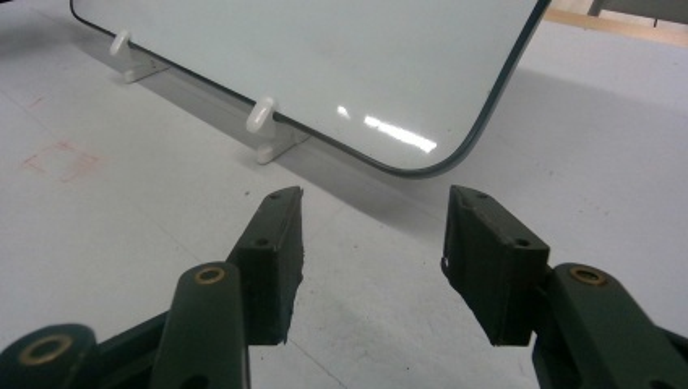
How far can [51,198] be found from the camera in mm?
205

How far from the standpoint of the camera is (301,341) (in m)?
0.144

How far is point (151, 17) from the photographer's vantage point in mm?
267

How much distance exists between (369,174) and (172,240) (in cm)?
11.3

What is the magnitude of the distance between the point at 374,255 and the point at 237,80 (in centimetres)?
13.6

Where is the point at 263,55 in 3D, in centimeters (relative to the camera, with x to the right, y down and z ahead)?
(-4.8, -8.3, 21.1)

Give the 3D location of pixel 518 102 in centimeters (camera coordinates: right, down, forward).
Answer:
(12.8, -6.7, 25.6)

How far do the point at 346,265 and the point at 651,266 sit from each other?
141 mm

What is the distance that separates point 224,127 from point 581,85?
271 mm

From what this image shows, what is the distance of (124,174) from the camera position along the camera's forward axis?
21.7 cm

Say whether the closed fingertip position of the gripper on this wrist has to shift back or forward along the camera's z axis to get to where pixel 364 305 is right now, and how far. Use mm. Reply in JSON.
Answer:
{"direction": "forward", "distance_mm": 41}

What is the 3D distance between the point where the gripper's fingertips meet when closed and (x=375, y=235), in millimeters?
69

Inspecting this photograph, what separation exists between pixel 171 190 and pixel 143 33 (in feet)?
0.482

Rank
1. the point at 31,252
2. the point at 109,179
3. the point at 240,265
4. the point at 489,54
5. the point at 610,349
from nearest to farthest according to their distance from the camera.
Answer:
the point at 610,349 → the point at 240,265 → the point at 489,54 → the point at 31,252 → the point at 109,179

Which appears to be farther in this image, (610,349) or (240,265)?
(240,265)

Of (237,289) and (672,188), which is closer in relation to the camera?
(237,289)

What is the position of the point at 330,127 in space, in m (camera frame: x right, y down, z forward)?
(-0.007, -0.035, 0.185)

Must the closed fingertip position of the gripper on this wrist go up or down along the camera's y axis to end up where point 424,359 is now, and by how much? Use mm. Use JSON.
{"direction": "down", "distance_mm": 58}

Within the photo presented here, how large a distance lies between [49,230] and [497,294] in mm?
222

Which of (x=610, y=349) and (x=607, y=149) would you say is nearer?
(x=610, y=349)

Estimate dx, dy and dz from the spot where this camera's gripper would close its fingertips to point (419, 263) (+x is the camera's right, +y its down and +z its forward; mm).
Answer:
(27, 26, 55)

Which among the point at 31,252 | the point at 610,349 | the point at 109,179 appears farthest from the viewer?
the point at 109,179

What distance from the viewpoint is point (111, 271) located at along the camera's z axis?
0.559ft

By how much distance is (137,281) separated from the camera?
0.546 ft

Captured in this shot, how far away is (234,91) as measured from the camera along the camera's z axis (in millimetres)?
218

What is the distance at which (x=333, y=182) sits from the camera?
0.206 m

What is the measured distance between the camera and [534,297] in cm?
7.2
